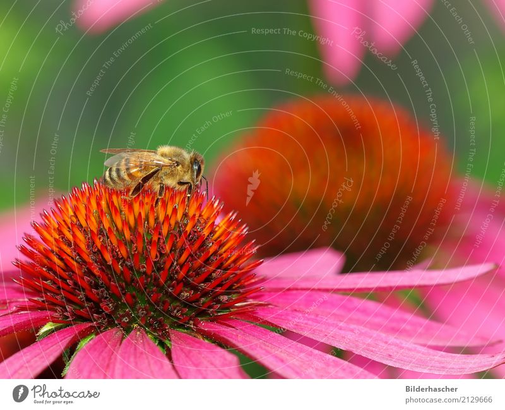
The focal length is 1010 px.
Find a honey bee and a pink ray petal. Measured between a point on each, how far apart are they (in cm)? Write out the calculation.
Honey bee: pixel (153, 169), depth ~ 14.1 cm
Pink ray petal: pixel (375, 317), depth ~ 14.1 cm
Gap across the image ~ 3.7 cm
Depth gap = 14.1 - 14.1 = 0.0 cm
Distance = sqrt(gap across the image**2 + depth gap**2) = sqrt(3.7**2 + 0.0**2) = 3.7 cm
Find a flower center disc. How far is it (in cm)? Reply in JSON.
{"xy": [137, 259], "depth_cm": 12.8}
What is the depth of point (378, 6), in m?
0.171
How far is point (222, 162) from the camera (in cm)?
18.5
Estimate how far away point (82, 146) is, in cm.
17.9
